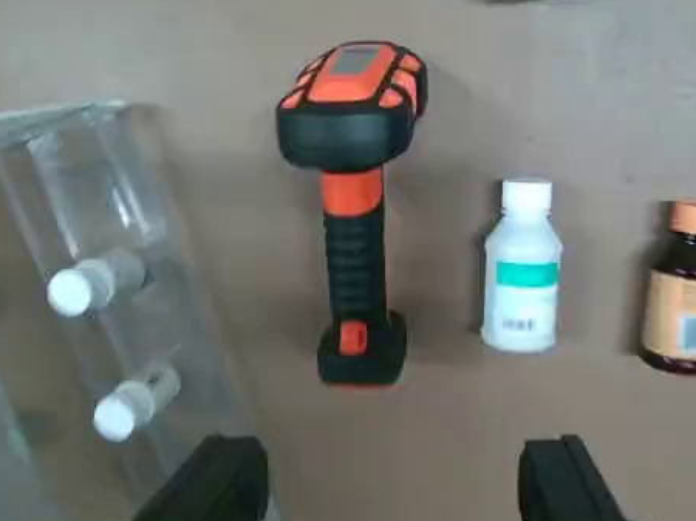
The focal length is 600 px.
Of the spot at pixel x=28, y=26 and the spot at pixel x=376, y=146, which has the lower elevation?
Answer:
It's the spot at pixel x=28, y=26.
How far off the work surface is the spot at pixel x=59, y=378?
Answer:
It's 0.0 cm up.
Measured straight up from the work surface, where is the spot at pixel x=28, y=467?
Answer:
It's 7.1 cm up.
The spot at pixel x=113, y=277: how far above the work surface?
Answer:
Its height is 2.9 cm.
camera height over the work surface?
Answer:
It's 37.8 cm up.
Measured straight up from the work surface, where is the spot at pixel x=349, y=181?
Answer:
It's 8.3 cm up.
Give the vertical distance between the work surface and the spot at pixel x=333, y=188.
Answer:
Its height is 8.2 cm.
